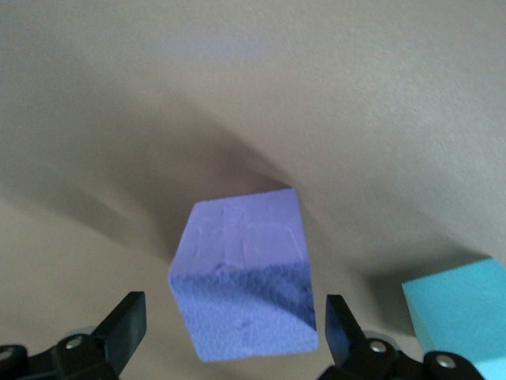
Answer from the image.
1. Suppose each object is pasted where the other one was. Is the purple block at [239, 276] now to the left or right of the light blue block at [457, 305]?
Right.
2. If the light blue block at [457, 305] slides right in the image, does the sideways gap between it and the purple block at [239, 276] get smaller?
No.
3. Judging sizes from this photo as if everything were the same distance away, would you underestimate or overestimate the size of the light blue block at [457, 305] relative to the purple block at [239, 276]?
Underestimate.
